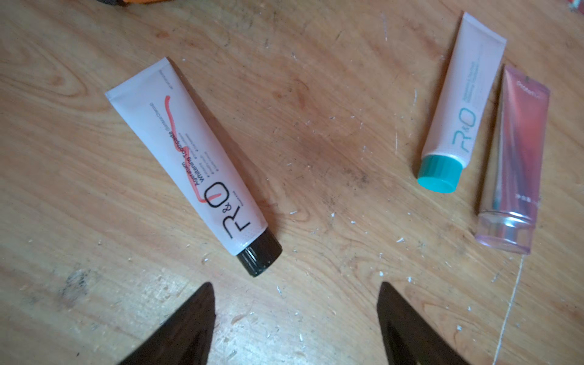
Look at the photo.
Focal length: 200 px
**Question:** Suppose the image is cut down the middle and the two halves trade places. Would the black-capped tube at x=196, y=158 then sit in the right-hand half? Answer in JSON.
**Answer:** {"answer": "yes"}

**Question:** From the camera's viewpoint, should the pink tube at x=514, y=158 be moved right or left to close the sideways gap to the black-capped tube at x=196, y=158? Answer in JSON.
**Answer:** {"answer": "left"}

